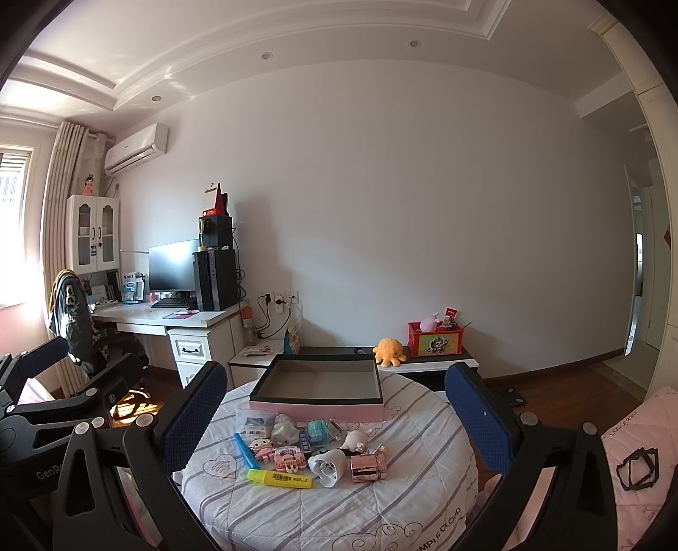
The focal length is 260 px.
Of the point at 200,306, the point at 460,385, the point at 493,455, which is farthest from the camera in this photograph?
the point at 200,306

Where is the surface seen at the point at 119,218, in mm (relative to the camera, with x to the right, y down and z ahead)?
(-2108, -704, 1840)

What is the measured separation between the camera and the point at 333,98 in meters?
1.539

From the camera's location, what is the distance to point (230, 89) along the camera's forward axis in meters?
1.580

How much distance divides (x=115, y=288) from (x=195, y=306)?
1274 millimetres

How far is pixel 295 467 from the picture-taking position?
13.72 inches

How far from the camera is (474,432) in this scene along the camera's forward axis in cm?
7.8

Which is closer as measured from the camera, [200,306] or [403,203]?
[200,306]

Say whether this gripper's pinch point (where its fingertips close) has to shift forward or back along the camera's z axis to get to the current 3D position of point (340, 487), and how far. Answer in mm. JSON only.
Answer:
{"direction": "forward", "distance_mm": 183}

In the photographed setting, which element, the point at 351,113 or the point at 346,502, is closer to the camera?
the point at 346,502

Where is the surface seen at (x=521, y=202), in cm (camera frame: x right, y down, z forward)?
(138.1, -64.9, 149.4)

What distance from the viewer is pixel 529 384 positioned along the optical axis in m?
1.555

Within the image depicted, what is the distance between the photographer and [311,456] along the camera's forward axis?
1.258 ft

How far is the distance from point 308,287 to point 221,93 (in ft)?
5.990

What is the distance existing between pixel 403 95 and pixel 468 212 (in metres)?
0.999

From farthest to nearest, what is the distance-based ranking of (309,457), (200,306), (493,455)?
(200,306)
(309,457)
(493,455)

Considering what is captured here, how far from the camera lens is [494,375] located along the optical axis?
1670 millimetres

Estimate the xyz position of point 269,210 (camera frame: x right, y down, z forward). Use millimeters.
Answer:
(-443, -546, 1682)

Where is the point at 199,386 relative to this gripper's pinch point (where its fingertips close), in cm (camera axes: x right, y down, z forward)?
(-5.3, 0.1, -4.2)

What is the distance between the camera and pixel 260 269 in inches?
68.29

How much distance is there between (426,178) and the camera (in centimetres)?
155.9

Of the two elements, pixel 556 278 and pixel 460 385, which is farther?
pixel 556 278

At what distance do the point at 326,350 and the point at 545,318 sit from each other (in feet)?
5.702

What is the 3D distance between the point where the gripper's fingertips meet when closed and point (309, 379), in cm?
58.8

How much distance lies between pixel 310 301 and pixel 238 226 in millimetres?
732

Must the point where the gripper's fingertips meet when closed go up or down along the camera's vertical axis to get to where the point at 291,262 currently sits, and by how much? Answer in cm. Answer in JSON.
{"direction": "up", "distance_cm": 21.7}

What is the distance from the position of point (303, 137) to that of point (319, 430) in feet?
5.847
